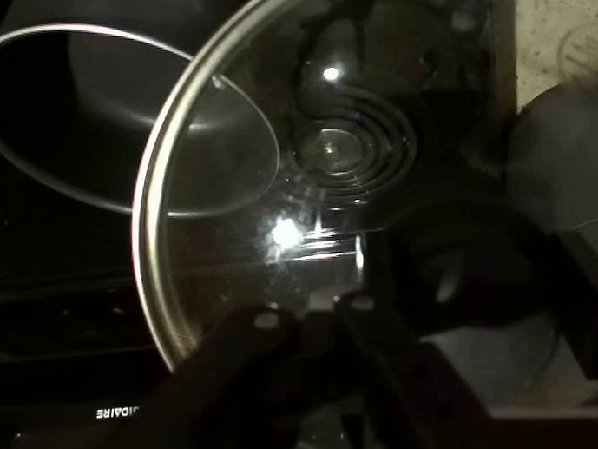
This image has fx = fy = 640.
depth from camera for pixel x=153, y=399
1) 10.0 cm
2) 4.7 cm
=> 1
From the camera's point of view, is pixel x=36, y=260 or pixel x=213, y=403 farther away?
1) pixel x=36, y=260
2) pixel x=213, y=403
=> 1
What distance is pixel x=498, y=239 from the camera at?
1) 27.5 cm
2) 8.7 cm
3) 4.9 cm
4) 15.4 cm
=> 4
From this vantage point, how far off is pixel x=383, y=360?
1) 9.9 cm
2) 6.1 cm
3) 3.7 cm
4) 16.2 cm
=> 1
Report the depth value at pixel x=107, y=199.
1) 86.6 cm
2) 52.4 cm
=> 2
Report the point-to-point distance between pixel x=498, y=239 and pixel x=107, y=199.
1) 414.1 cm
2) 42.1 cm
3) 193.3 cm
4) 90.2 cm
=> 2
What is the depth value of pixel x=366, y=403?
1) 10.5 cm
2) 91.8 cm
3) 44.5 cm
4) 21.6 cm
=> 1
